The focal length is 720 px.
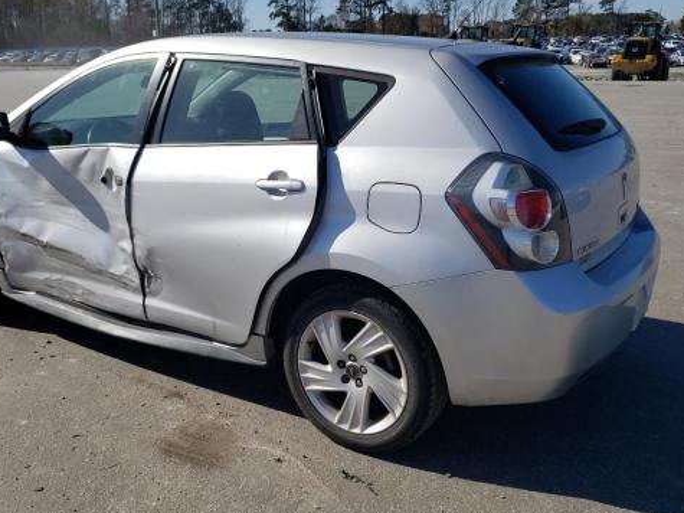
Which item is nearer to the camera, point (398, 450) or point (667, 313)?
point (398, 450)

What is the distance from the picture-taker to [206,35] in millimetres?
3682

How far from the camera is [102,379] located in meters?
3.83

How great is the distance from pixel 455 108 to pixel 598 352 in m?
1.13

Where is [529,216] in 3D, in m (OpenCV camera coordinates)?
(0.70, -0.15, 2.73)

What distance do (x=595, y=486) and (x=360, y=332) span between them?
3.70 feet

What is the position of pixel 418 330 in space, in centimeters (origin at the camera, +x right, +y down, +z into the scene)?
(30, 30, 291)

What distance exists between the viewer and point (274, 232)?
10.2 feet

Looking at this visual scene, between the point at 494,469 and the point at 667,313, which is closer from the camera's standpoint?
the point at 494,469

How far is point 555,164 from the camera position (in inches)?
114

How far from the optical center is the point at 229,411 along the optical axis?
11.6 ft

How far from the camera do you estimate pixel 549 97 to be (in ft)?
10.8

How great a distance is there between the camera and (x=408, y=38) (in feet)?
12.0

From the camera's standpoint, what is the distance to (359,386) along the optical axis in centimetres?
312

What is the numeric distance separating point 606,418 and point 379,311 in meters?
1.38

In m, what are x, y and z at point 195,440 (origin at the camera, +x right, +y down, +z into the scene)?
(-0.67, 0.84, 3.28)

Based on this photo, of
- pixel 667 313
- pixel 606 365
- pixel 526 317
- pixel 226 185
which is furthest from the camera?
pixel 667 313

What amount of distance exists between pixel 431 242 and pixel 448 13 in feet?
73.4

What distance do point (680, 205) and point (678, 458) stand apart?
558 centimetres

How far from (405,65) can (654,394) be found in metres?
2.14

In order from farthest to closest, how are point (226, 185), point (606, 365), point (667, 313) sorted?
point (667, 313) > point (606, 365) > point (226, 185)

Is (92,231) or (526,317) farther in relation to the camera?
(92,231)

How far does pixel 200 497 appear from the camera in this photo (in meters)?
2.86
